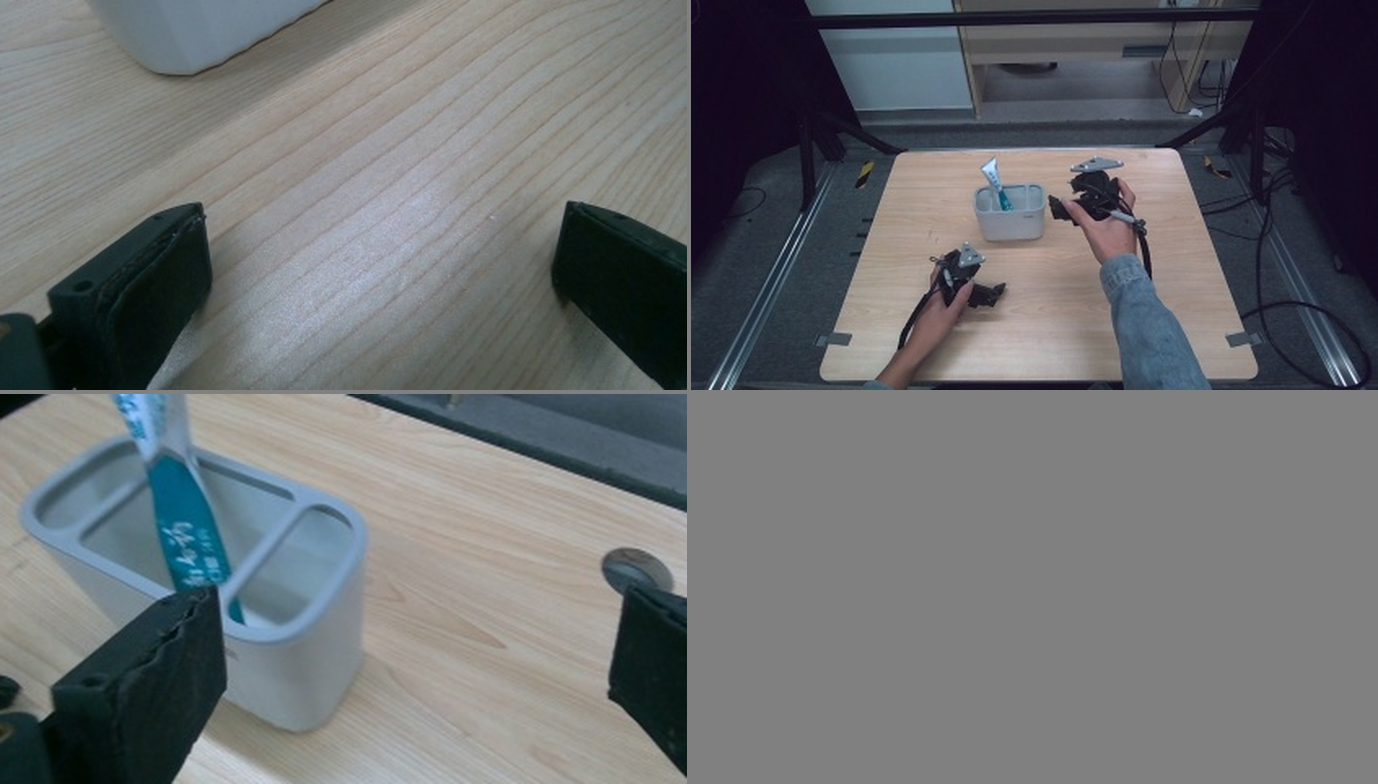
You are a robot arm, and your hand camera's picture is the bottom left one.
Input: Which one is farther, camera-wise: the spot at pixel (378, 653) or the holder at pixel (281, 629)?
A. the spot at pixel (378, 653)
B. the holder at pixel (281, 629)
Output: A. the spot at pixel (378, 653)
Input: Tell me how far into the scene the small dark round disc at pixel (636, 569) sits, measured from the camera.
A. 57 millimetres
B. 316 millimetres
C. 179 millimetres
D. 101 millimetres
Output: B. 316 millimetres
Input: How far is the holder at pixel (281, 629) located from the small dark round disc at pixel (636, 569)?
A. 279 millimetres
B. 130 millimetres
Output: A. 279 millimetres
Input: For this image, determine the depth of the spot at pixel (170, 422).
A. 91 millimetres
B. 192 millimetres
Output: B. 192 millimetres
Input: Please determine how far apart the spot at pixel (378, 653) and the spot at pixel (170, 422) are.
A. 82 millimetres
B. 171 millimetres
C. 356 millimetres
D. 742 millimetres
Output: B. 171 millimetres
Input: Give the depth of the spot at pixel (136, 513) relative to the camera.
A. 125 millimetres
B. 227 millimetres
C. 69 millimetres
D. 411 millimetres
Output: B. 227 millimetres
